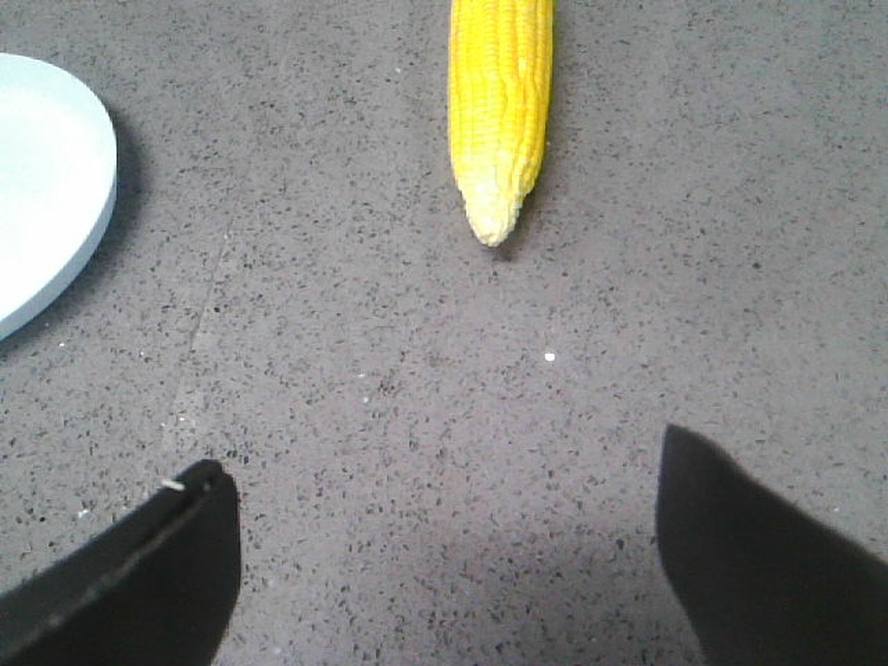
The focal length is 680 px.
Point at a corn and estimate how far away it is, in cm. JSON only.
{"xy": [501, 38], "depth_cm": 31.1}
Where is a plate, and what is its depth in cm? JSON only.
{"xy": [57, 131], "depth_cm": 33.8}
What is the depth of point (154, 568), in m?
0.086
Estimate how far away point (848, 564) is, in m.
0.077
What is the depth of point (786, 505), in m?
0.091
